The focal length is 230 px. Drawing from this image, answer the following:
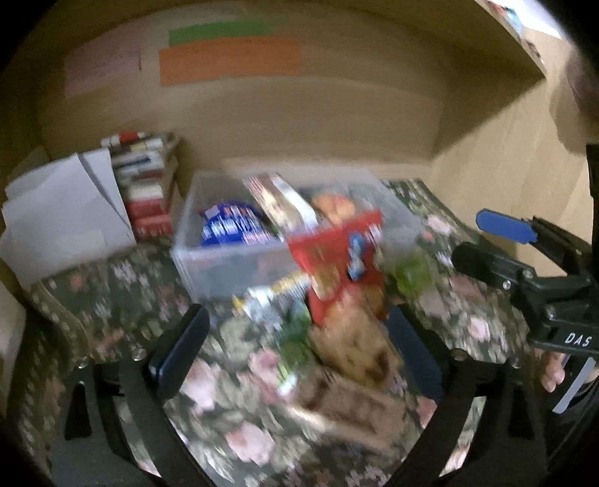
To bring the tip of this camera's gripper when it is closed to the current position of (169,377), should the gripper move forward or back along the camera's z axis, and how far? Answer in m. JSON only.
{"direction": "back", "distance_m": 0.070}

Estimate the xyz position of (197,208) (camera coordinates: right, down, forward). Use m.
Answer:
(-0.116, -0.039, 0.242)

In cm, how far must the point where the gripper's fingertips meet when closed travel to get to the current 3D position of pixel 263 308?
5.6

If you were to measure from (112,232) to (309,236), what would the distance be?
247mm

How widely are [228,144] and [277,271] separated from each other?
0.223m

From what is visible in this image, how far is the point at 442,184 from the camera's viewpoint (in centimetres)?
41.1

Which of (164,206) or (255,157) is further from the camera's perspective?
(255,157)

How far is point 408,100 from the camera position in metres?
0.328

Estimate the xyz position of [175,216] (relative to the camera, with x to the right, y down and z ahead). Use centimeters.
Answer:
(-17.4, -3.6, 28.9)

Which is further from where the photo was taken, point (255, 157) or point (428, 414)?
point (255, 157)

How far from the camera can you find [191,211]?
217 millimetres

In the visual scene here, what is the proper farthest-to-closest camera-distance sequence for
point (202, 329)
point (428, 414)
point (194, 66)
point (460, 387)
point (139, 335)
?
point (194, 66)
point (139, 335)
point (428, 414)
point (202, 329)
point (460, 387)

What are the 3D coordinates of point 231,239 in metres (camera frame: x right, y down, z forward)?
(-0.062, -0.003, 0.201)

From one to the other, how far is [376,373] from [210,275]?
15.8 centimetres

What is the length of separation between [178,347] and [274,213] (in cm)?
16.4

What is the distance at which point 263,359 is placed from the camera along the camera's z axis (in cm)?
18.2

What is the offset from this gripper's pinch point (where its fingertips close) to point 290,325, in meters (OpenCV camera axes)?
(-0.007, 0.034, 0.050)

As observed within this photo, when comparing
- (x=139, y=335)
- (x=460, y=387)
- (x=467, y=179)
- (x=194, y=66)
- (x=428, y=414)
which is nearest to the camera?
(x=460, y=387)

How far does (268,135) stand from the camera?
1.068ft

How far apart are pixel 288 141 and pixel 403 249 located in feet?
0.782

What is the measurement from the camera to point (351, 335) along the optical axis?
14.8 centimetres

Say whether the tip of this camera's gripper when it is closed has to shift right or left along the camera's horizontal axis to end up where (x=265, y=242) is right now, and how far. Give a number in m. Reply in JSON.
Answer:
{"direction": "left", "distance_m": 0.027}

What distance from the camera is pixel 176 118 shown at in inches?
10.27

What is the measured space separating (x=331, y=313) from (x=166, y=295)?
174mm

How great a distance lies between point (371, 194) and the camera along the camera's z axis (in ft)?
1.040

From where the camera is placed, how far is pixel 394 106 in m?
0.334

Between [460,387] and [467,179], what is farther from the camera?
[467,179]
